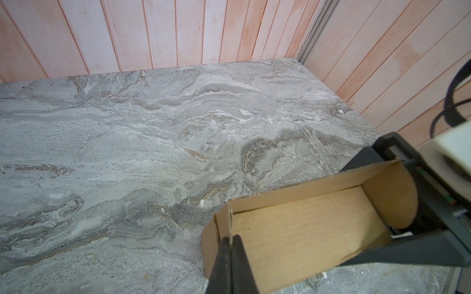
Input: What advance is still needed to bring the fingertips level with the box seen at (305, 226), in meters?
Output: Approx. 0.028 m.
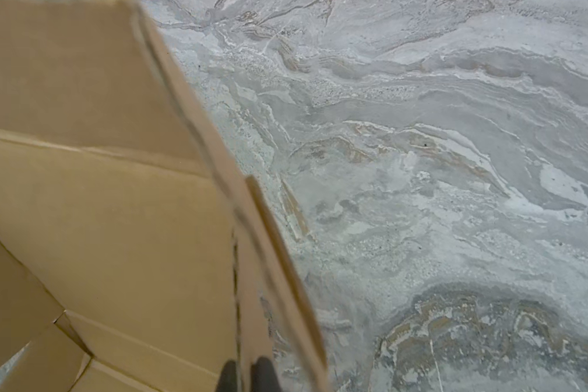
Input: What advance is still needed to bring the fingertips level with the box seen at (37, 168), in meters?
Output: Approx. 0.043 m.
